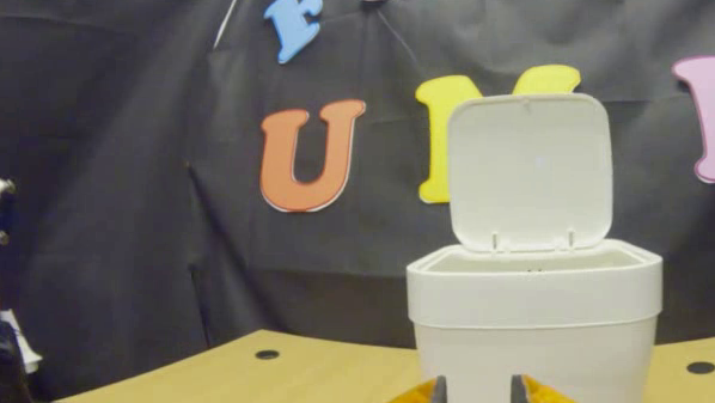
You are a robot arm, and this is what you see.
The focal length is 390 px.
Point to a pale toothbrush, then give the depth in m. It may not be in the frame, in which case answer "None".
None
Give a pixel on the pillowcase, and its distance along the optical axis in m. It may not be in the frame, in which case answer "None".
None
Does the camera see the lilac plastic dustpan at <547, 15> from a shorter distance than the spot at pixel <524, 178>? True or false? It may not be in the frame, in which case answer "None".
None
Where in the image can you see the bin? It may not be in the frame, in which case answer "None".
<536, 323>
